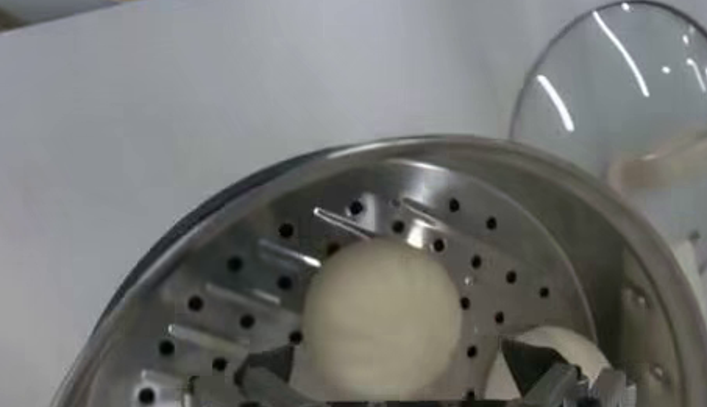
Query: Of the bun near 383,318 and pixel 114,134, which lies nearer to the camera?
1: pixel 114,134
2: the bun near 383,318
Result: 2: the bun near 383,318
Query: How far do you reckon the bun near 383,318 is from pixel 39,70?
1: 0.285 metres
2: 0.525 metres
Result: 1: 0.285 metres
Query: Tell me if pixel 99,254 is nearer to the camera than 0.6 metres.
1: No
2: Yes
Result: 2: Yes
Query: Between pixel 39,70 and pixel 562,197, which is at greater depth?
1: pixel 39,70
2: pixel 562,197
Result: 1: pixel 39,70
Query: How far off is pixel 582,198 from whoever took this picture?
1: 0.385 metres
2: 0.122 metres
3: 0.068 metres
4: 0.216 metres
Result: 4: 0.216 metres
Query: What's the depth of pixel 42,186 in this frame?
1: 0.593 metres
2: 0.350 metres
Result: 2: 0.350 metres
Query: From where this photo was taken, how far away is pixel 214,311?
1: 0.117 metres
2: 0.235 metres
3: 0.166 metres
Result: 2: 0.235 metres
